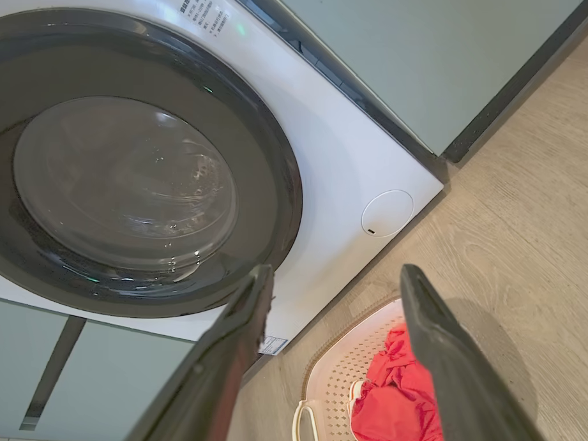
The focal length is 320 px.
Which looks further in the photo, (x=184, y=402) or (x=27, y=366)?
(x=27, y=366)

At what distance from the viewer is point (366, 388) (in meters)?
0.521

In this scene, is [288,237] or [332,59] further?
[288,237]

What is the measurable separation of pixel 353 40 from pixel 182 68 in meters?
0.231

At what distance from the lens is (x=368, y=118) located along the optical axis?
0.490 metres

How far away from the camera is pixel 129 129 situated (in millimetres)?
456

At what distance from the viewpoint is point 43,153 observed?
453 millimetres

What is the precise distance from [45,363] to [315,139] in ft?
2.383

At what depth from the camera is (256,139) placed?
0.444 metres

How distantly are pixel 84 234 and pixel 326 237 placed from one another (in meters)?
0.407

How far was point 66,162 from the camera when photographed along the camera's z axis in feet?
1.551

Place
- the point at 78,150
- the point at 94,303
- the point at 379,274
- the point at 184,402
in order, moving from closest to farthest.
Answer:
1. the point at 184,402
2. the point at 78,150
3. the point at 94,303
4. the point at 379,274

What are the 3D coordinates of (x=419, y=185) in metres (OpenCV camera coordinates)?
(0.241, -0.068, 0.582)

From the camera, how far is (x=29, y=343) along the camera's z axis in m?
0.654

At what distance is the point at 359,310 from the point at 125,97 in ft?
1.863

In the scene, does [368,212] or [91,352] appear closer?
[368,212]

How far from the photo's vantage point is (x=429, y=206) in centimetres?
64.0

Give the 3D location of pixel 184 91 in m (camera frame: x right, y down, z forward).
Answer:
(-0.133, -0.158, 0.402)

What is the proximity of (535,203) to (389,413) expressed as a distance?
0.405 meters

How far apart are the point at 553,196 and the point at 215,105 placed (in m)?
0.519

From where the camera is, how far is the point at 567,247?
40.2cm

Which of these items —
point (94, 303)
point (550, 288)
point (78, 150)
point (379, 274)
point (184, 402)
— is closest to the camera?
point (184, 402)

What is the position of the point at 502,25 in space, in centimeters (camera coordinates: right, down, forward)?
(32.4, -30.7, 44.9)
